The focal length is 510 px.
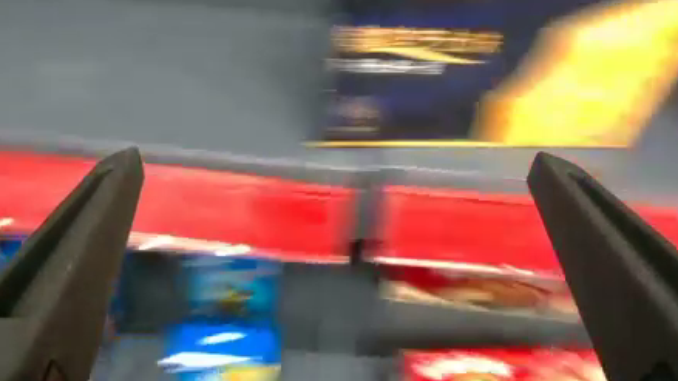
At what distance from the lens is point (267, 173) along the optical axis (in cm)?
24.3

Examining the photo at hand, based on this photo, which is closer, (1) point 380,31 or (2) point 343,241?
(1) point 380,31

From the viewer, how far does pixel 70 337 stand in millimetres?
82

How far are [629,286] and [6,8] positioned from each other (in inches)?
14.09

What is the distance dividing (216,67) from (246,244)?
107 millimetres

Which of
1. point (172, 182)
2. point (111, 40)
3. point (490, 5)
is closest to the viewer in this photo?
point (490, 5)

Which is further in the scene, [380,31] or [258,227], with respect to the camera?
[258,227]

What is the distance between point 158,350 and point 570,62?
1.688 ft

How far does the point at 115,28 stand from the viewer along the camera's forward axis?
0.299m

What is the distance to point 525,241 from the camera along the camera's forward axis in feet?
0.814

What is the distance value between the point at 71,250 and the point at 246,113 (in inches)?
7.18

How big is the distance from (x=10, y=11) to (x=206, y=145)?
0.176 metres

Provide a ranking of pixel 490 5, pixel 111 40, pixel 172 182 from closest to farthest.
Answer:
pixel 490 5 < pixel 172 182 < pixel 111 40

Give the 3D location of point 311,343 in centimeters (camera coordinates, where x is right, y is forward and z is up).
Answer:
(-3.3, 58.9, -17.7)

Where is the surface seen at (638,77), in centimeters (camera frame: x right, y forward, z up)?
(13.1, 23.0, 5.0)

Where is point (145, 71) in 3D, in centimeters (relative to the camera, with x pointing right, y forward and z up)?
(-10.8, 27.5, 6.7)

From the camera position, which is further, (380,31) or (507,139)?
(507,139)

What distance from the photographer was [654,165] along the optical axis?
0.872 feet

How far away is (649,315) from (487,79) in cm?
15.6

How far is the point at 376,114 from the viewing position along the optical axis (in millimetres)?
239

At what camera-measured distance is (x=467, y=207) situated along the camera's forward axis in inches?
9.59

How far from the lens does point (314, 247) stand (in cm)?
24.8

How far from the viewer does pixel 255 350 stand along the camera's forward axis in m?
0.466
